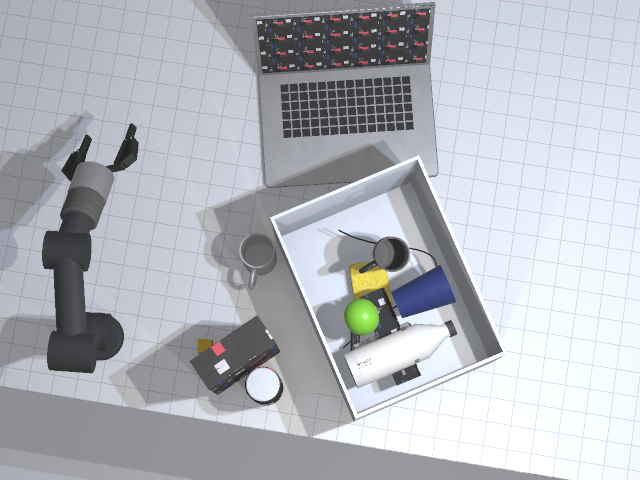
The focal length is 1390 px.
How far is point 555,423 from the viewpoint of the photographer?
2.72m

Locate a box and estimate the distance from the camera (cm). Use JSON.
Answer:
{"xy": [235, 356], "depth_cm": 253.5}

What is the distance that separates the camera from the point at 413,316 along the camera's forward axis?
2.75 meters

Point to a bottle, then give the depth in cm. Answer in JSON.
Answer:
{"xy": [396, 351], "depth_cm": 257.4}

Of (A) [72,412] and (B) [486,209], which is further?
(A) [72,412]

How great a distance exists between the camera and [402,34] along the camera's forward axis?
2.71m

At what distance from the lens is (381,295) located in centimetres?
264.4

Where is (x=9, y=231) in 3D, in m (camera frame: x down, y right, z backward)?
(-0.017, -0.623, -2.787)

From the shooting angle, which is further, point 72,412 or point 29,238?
point 72,412

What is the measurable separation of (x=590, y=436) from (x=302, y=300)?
2.043 feet

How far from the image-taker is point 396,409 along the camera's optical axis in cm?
272.6

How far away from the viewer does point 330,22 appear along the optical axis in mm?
2657

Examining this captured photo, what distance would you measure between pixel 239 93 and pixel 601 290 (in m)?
0.83

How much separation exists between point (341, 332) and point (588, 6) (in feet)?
2.76

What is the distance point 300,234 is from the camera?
2777 mm

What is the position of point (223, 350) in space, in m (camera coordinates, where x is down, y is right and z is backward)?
(0.202, -0.176, -2.537)

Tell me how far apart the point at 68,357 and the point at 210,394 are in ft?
1.27

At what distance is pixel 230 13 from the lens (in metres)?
2.85
